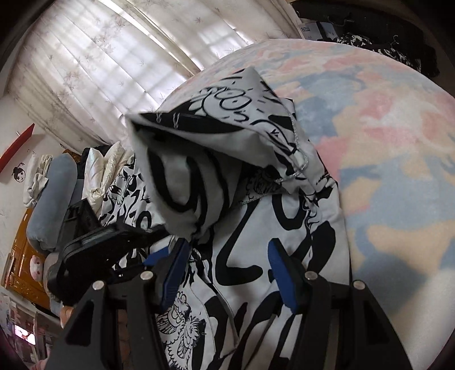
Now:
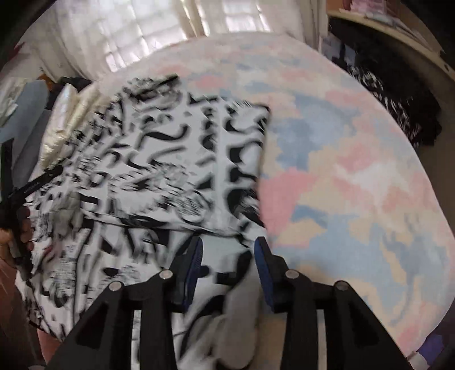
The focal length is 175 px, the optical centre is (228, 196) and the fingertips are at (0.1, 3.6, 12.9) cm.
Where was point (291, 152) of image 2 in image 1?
[315, 126]
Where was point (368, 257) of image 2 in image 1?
[436, 190]
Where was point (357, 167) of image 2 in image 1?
[382, 111]
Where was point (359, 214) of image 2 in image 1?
[406, 152]
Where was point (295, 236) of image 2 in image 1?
[352, 201]
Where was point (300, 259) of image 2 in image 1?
[368, 222]
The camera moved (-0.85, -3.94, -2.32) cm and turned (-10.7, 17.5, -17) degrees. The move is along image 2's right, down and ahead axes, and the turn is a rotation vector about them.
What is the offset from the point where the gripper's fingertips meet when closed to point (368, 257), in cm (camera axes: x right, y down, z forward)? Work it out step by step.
Match in image 1: (436, 190)
Lens distortion: too large to triangulate
Depth by eye ≈ 13.9 cm
Right of the camera ≈ 15.6 cm
Down from the camera ≈ 6.8 cm
From the fingertips = (right, down, depth) - fingertips = (15.6, 6.8, 13.9) - (0.1, 3.6, 12.9) = (15.5, 3.2, 1.0) cm
Between the fingers? no
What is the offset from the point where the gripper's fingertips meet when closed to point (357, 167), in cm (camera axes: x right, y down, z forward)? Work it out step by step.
Match in image 1: (382, 111)
Lens distortion: too large to triangulate
Depth by eye ≈ 20.0 cm
Right of the camera ≈ 18.9 cm
Down from the camera ≈ -4.2 cm
From the fingertips = (right, down, depth) - fingertips = (18.9, -4.2, 20.0) - (0.1, 3.6, 12.9) = (18.8, -7.8, 7.1) cm
Between the fingers? no
